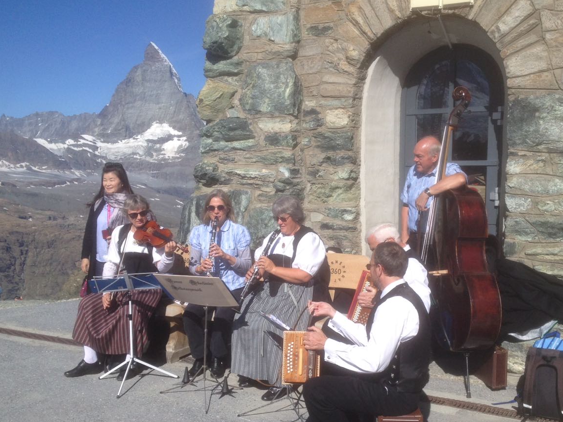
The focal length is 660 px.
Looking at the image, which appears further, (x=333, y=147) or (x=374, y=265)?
(x=333, y=147)

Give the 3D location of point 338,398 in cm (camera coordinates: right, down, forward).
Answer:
(29, 94, 327)

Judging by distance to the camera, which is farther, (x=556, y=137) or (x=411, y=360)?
(x=556, y=137)

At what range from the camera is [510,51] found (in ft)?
15.7

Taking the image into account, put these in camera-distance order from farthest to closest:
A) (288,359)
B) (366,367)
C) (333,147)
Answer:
(333,147) → (288,359) → (366,367)

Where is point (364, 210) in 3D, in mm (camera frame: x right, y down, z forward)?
(741, -8, 5862)

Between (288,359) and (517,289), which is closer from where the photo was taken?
(288,359)

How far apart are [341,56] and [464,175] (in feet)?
5.84

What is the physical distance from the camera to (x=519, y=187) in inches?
186

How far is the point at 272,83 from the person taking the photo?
5.88 metres

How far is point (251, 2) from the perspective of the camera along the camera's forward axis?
596 centimetres

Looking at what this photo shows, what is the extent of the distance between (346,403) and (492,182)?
296 centimetres

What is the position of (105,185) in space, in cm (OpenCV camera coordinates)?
(-142, -21, 544)

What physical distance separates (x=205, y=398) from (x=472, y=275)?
2.01 m

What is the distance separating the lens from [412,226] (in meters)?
5.09

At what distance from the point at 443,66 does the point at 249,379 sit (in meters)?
3.12

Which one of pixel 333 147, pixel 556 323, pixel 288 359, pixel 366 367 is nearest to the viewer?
pixel 366 367

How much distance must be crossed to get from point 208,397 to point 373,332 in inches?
73.0

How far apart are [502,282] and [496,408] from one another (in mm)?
940

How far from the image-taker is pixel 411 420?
323cm

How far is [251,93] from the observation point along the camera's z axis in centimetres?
598

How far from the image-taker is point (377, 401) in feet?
10.6

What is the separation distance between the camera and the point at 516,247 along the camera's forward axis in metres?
4.75
